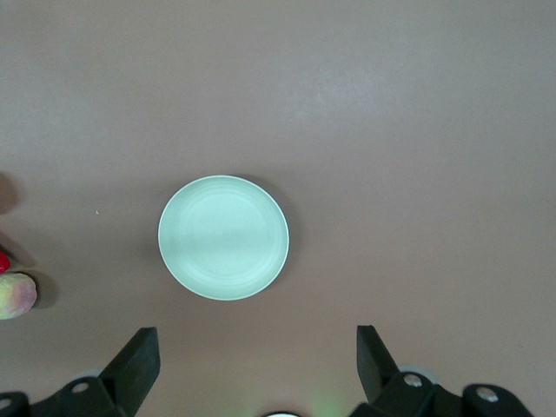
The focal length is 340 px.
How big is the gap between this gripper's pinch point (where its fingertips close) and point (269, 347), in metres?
0.527

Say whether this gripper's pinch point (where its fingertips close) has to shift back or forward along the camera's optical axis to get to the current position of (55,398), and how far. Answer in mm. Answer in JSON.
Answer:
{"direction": "back", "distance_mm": 64}

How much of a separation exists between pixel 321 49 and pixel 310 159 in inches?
6.72

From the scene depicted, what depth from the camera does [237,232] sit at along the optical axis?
1.937 ft

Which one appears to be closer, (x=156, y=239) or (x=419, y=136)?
(x=419, y=136)

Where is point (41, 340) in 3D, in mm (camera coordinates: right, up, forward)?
(-472, -259, 657)

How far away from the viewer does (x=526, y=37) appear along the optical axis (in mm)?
511

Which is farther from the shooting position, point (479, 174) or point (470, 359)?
point (470, 359)

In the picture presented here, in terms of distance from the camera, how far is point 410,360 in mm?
650

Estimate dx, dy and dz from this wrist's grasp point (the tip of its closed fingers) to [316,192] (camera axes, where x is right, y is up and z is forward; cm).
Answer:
(7.3, 9.0, 41.2)

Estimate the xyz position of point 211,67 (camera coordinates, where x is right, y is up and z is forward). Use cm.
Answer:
(-10.9, 22.6, 53.0)

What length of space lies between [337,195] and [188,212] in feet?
0.849

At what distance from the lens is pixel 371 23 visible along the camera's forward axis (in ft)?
1.678

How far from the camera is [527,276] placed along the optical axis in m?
0.603

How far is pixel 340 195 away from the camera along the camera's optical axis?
576 millimetres

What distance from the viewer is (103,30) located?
1.706ft

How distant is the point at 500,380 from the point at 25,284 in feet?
2.999

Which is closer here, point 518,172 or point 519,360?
point 518,172

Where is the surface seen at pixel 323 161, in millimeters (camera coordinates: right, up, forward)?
(73, 81, 563)

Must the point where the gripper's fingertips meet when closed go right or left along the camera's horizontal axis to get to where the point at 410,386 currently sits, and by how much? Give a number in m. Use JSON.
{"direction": "right", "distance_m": 0.050}

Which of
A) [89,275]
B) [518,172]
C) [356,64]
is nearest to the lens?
[356,64]

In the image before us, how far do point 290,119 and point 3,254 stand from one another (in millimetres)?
561

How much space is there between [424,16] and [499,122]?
0.208 m

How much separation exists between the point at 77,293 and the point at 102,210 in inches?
6.93

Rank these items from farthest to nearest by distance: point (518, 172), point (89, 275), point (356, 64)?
1. point (89, 275)
2. point (518, 172)
3. point (356, 64)

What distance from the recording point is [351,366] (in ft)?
2.149

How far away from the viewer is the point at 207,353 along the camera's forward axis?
0.655 meters
